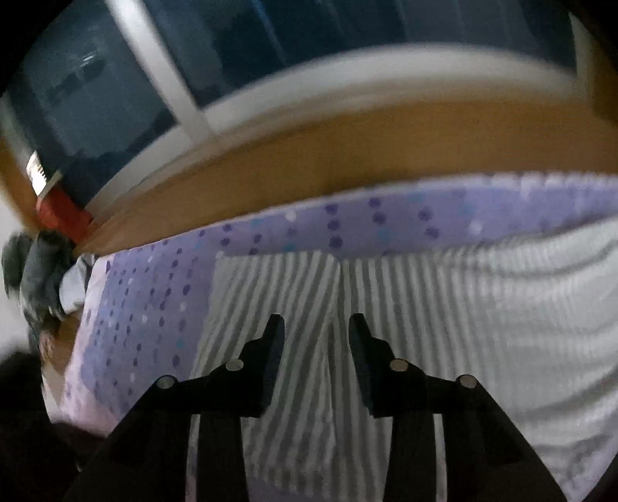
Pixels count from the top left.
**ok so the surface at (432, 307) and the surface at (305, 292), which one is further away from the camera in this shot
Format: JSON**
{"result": "surface at (305, 292)"}

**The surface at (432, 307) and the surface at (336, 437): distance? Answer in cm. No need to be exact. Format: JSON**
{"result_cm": 10}

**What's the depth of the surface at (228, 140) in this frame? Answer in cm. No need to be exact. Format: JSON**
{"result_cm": 23}

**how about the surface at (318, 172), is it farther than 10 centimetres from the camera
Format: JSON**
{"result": true}

